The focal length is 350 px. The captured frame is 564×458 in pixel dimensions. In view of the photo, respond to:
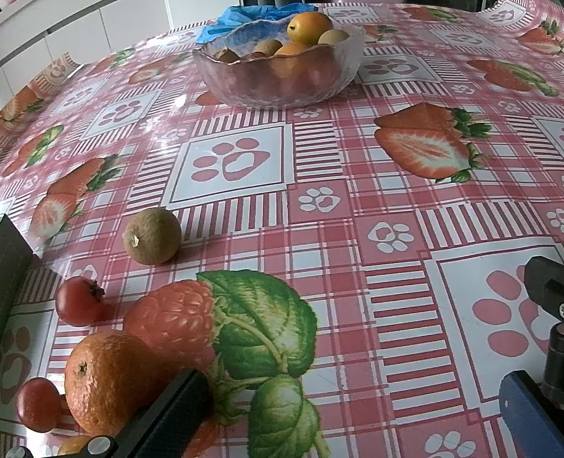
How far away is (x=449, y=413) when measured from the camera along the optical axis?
0.093 metres

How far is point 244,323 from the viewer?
0.131m

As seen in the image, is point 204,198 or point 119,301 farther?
point 204,198

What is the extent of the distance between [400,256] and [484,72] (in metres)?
0.254

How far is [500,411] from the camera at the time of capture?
3.41 inches

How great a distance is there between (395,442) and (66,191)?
0.869ft

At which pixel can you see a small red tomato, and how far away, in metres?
(78, 300), 0.133 metres

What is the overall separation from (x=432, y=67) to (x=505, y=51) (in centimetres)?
15.2

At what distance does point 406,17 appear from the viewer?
0.426 m

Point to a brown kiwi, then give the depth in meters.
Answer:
[152, 235], 0.145 meters

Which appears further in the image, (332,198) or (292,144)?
(292,144)

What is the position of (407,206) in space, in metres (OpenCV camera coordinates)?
(0.060, -0.012, 0.160)

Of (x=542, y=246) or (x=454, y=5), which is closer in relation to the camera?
(x=542, y=246)

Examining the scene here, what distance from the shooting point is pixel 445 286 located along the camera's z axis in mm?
127

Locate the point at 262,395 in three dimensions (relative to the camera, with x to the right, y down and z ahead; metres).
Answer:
(-0.008, 0.057, 0.111)

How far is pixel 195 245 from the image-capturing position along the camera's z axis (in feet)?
0.541

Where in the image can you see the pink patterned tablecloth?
[406,202]

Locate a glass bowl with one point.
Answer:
(278,68)

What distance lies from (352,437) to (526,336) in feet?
0.254

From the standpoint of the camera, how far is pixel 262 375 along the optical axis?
11.6cm

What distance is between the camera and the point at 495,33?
0.374 m
